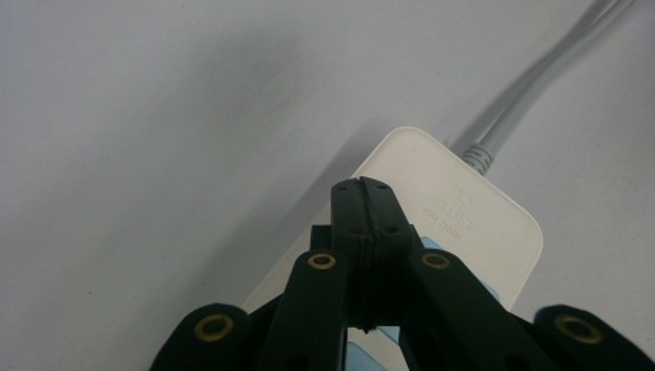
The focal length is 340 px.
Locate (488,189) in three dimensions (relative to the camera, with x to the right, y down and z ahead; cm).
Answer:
(6.0, 0.1, 12.4)

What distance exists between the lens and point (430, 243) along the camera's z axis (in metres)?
0.115

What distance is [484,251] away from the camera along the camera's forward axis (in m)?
0.117

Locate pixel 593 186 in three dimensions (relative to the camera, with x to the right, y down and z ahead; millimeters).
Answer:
(132, 0, 165)

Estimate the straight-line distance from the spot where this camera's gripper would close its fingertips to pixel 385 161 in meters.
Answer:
0.022

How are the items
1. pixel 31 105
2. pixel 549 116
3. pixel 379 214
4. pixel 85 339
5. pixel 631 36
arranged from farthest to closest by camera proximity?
pixel 631 36
pixel 549 116
pixel 31 105
pixel 85 339
pixel 379 214

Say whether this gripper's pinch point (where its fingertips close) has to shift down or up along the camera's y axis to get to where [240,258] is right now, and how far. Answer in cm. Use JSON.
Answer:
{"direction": "down", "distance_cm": 2.2}

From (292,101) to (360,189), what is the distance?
7.2 centimetres

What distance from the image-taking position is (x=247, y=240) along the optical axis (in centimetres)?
13.7

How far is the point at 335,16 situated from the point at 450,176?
0.107 metres

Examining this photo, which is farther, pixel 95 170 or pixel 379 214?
pixel 95 170

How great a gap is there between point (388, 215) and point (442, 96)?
107mm

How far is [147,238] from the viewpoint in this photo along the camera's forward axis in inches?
5.22

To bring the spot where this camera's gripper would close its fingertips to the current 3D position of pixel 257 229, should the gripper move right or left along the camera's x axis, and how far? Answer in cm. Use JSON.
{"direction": "left", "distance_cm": 3.9}

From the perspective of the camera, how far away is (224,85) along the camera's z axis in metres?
0.155

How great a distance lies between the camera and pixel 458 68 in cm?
17.4

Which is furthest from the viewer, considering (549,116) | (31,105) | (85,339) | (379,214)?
(549,116)

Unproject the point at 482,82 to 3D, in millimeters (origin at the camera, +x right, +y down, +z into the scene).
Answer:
(81, -54, 174)

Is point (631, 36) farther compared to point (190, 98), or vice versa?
point (631, 36)

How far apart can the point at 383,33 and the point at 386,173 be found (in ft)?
0.304

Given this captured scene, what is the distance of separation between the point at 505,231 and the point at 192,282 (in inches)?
4.70

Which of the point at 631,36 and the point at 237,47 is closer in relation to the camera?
the point at 237,47

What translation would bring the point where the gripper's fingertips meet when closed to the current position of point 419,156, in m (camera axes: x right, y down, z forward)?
(0.024, -0.018, 0.011)

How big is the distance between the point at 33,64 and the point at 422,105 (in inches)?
7.00

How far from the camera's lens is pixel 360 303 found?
8.1 cm

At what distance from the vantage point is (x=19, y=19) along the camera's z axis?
0.151 metres

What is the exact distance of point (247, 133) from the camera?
150mm
